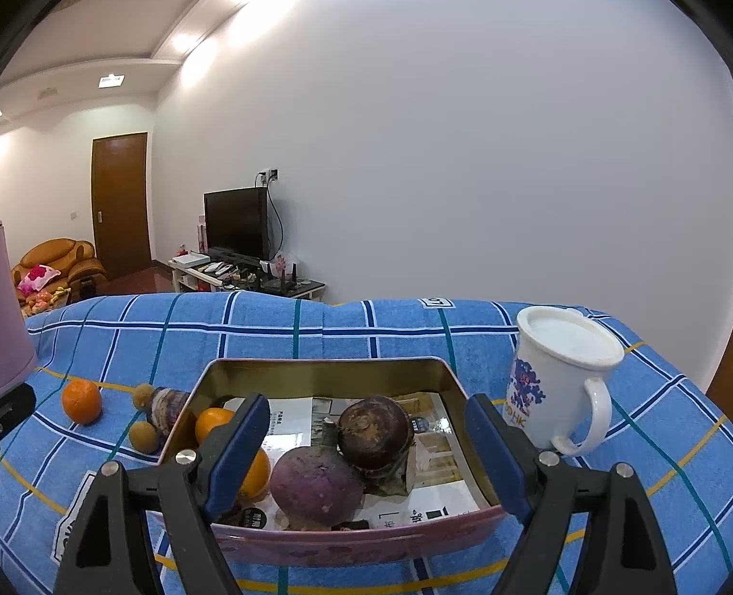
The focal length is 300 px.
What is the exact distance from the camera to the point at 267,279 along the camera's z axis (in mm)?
1502

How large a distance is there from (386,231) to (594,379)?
1241 millimetres

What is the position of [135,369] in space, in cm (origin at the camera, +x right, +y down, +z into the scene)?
(-24.9, 7.3, 23.8)

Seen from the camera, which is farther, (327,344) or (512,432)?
(327,344)

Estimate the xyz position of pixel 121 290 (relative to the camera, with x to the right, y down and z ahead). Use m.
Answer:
(-2.989, -0.147, 2.677)

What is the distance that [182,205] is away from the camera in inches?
100.54

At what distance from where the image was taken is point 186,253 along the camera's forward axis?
2.152 meters

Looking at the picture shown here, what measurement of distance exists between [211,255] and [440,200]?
1718 mm

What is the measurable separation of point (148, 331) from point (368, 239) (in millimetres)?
1208

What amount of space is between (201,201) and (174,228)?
87.2cm

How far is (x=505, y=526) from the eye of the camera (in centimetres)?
12.8

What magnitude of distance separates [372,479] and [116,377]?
0.290m

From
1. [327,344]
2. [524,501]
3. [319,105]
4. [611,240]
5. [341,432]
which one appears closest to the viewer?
[524,501]

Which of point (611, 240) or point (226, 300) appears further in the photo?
point (611, 240)

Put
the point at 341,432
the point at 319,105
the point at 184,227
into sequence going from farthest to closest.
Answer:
1. the point at 184,227
2. the point at 319,105
3. the point at 341,432

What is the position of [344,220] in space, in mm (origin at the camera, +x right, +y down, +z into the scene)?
(-112, -389, 1458)

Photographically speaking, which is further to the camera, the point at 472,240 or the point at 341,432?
the point at 472,240

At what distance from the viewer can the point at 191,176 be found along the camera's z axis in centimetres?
232.1

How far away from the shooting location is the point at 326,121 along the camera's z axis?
4.450 feet

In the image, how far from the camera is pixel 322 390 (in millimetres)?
246

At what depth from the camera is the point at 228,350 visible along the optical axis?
0.270 m

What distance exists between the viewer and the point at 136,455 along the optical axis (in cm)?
15.5

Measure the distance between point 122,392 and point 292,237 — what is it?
5.099 ft
